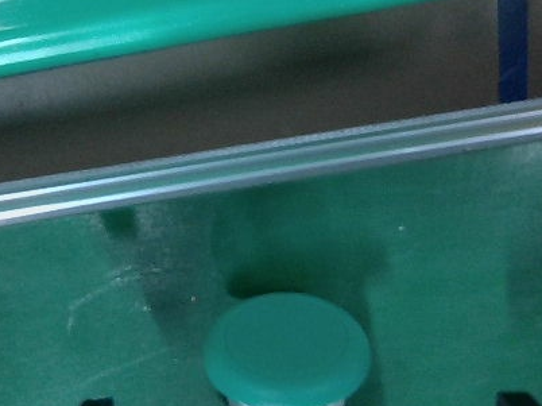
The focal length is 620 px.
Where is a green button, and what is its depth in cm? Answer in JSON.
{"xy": [286, 352], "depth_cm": 15.1}
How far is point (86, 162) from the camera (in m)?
0.216
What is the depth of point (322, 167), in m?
0.150
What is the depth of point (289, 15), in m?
0.178
